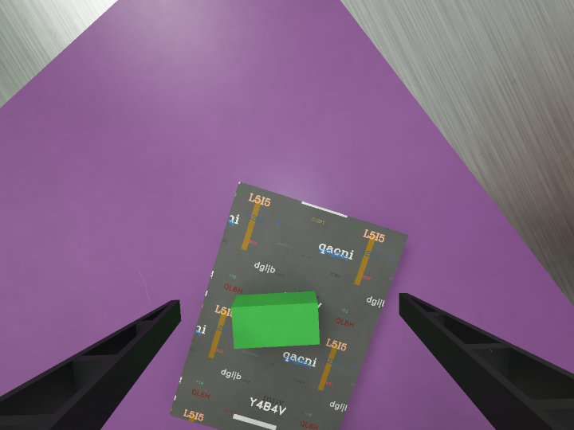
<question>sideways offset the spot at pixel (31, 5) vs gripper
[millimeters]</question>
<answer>172 millimeters to the left.</answer>
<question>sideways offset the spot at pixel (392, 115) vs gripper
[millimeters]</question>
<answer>72 millimeters to the right.</answer>
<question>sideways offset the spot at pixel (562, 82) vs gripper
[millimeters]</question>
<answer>188 millimeters to the right.</answer>
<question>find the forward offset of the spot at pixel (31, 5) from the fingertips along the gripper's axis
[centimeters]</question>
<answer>7.0 centimeters.</answer>
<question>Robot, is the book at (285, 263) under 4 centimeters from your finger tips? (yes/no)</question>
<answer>No.</answer>
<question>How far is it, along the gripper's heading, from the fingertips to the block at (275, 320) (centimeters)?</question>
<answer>3.3 centimeters.</answer>
